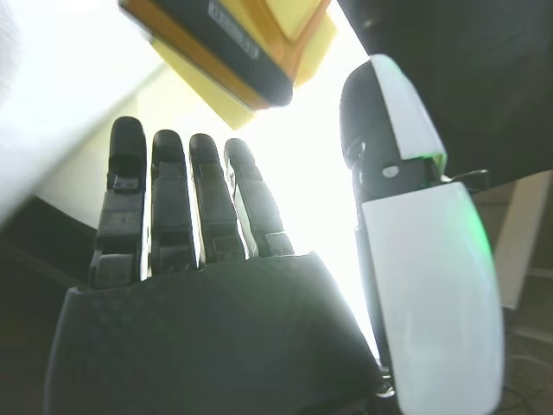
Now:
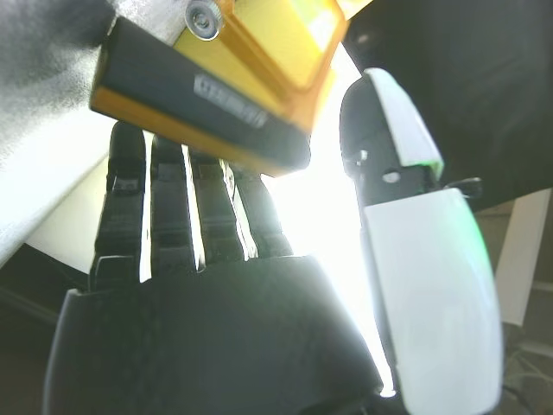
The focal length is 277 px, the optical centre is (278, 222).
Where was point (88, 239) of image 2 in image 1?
[95, 195]
